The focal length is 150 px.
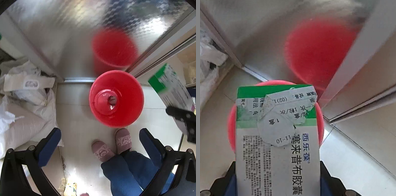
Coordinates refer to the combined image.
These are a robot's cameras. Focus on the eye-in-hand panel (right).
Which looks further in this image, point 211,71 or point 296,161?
point 211,71

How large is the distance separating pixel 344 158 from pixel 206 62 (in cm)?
57.0

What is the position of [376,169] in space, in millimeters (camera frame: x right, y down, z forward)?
(329, 268, 501)

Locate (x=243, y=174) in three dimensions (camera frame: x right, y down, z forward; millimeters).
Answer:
(-34, 48, 82)

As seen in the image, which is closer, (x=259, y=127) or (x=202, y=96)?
(x=259, y=127)

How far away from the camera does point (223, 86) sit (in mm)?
519

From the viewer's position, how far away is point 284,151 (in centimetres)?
9.2

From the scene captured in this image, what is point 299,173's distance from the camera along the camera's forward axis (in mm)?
87

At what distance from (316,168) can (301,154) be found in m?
0.014

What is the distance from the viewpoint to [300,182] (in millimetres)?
84

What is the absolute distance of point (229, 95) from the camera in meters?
0.526

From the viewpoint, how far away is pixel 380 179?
49.3cm

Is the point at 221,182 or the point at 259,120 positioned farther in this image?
the point at 259,120

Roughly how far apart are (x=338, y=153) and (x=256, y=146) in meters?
0.488

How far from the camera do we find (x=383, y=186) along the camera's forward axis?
1.599ft

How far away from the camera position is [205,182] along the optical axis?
1.552 feet

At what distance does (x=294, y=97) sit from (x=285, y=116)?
16mm
